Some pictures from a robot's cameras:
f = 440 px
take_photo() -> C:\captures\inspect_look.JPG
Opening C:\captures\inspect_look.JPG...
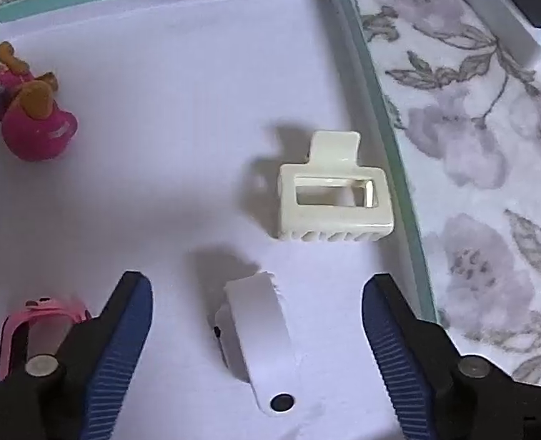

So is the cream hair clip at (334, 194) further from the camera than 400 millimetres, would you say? nope
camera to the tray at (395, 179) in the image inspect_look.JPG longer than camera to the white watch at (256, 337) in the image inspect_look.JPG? yep
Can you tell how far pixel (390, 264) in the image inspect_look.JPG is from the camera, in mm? I'd estimate 216 millimetres.
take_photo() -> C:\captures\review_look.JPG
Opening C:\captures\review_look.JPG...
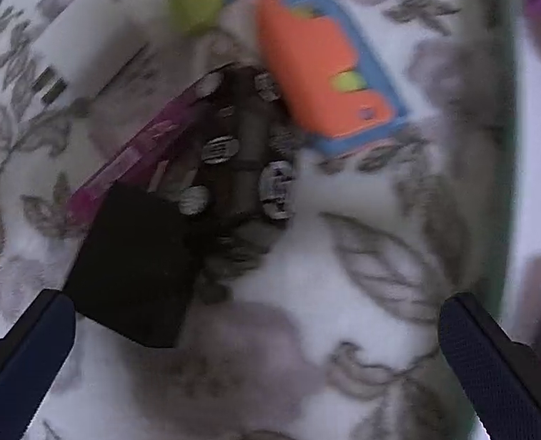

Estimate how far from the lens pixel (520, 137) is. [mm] About 129 millimetres from the camera.
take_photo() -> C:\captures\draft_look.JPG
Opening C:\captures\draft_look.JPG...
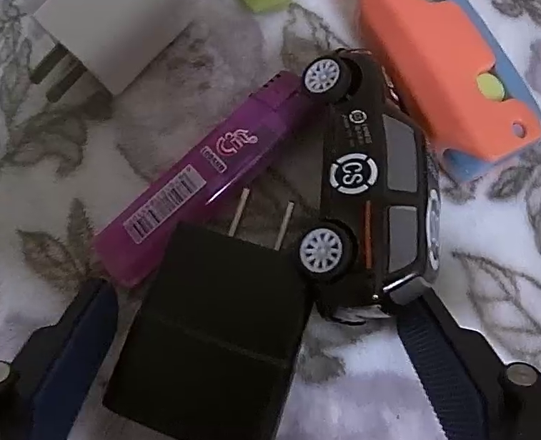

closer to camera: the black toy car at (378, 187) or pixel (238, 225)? Going with the black toy car at (378, 187).
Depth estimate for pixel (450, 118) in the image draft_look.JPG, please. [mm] Its depth is about 110 millimetres.
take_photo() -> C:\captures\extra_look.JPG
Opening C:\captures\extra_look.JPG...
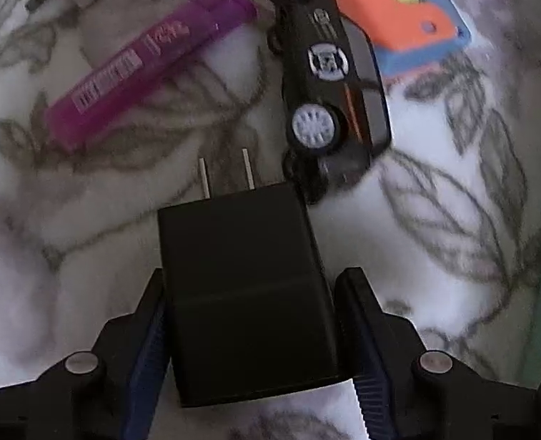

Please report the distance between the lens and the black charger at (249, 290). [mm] Approximately 102 millimetres.
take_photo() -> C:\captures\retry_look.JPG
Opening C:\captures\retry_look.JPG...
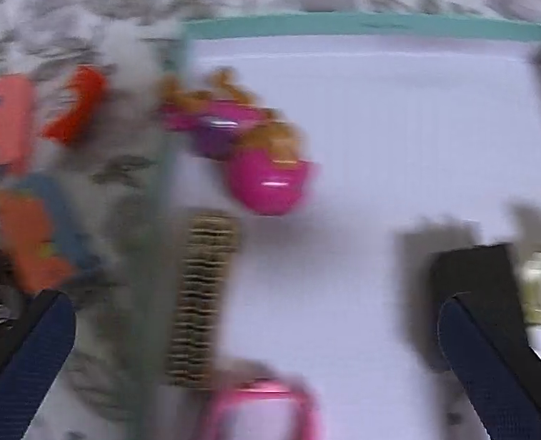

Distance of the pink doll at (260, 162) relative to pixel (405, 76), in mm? I'd say 113 millimetres.
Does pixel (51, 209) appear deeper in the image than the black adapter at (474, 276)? yep
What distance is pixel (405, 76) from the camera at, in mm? It's 237 millimetres away.
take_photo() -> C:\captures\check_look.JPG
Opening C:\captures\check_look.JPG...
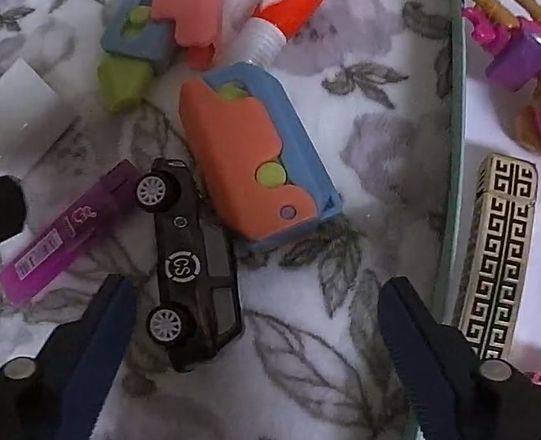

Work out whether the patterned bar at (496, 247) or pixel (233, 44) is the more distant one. Farther: pixel (233, 44)
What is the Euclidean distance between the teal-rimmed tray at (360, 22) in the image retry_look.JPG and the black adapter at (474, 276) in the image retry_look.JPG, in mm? About 150 millimetres apart.
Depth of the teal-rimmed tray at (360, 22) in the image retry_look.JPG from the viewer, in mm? I'd estimate 225 millimetres.
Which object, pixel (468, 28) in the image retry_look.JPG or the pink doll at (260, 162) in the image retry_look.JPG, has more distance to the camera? Pixel (468, 28) in the image retry_look.JPG is further.
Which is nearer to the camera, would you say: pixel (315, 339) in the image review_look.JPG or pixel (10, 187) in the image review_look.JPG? Pixel (315, 339) in the image review_look.JPG is nearer the lens.
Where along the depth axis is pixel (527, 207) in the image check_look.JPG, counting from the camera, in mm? It's 136 millimetres away.
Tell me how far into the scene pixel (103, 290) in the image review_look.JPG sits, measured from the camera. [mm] Approximately 143 millimetres.
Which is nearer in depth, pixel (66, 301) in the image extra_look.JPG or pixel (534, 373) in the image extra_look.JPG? Looks like pixel (534, 373) in the image extra_look.JPG.
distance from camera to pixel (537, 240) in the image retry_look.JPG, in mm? Somewhere near 198 millimetres.
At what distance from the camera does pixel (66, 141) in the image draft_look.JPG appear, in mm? 139 millimetres or so.
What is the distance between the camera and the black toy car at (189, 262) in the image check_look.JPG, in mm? 136 millimetres from the camera.
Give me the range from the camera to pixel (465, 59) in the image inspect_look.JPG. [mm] 253 millimetres, roughly.
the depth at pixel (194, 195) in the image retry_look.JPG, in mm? 223 millimetres or so.
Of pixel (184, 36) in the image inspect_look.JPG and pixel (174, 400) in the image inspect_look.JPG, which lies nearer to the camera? Pixel (174, 400) in the image inspect_look.JPG sits closer.
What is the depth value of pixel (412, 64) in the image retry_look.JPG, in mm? 239 millimetres.
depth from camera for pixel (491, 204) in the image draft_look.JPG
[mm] Estimated at 125 millimetres.
